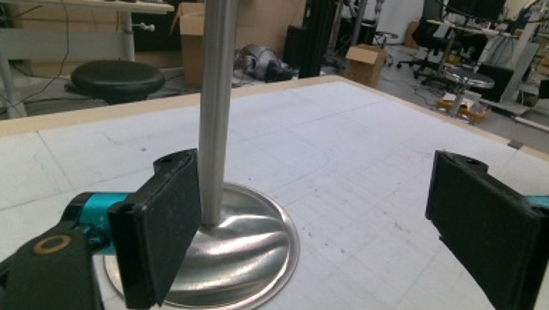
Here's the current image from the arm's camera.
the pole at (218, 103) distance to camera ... 0.6 feet
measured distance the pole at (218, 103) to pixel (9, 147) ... 0.9 feet
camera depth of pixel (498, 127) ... 8.5 feet
